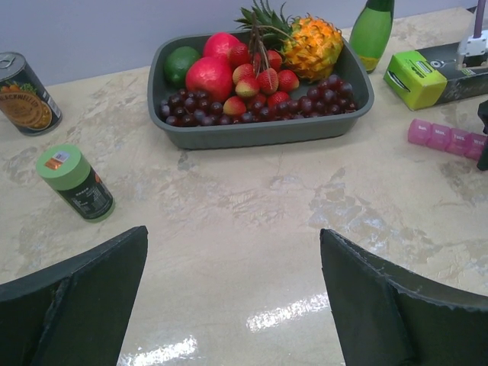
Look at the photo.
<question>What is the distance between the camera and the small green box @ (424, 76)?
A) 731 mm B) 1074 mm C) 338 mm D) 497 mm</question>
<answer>D</answer>
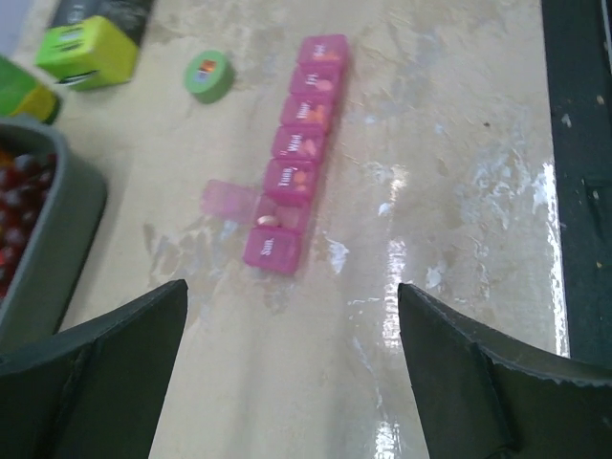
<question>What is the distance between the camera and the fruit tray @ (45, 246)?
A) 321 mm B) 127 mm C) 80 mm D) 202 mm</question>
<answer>A</answer>
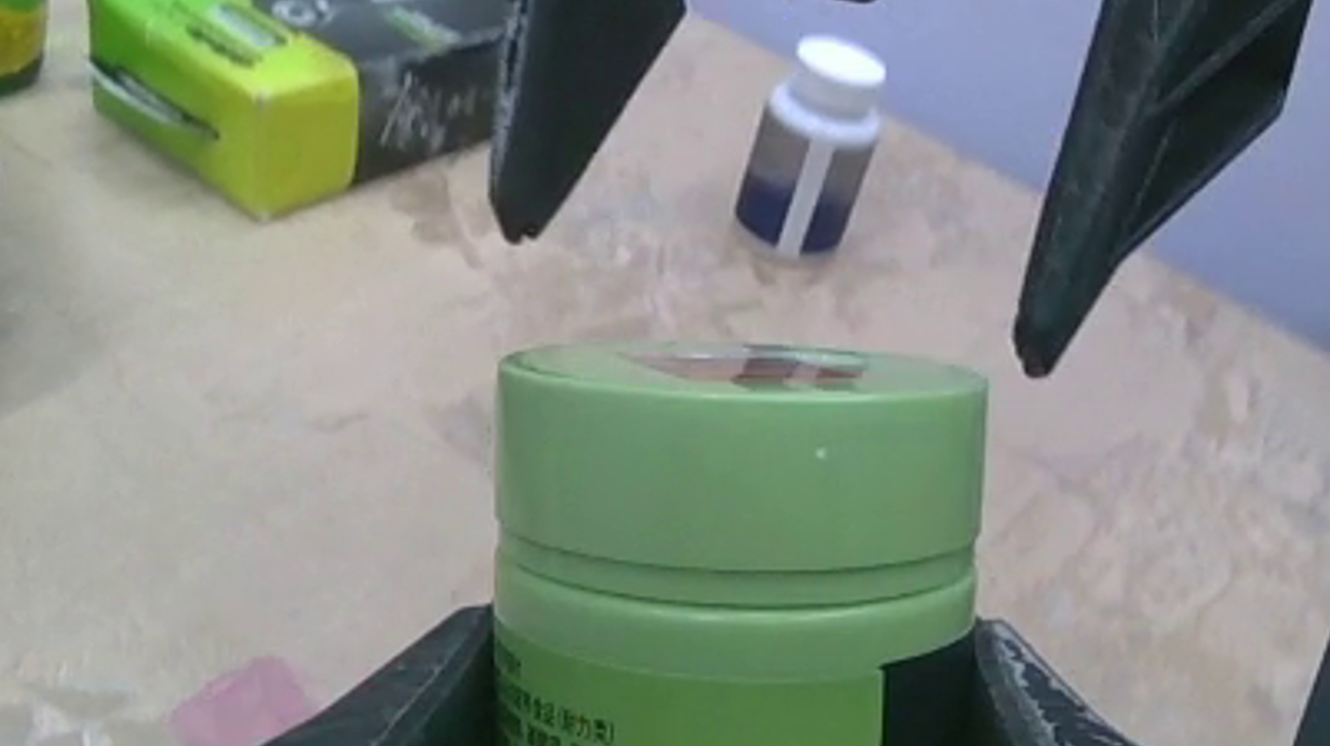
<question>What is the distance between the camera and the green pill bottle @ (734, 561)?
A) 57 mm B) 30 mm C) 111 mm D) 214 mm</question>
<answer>C</answer>
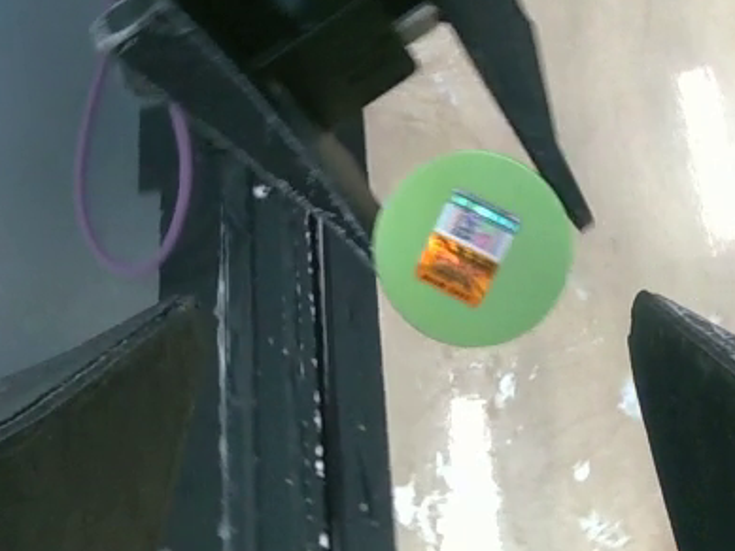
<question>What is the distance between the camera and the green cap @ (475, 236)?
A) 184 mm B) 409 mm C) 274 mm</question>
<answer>A</answer>
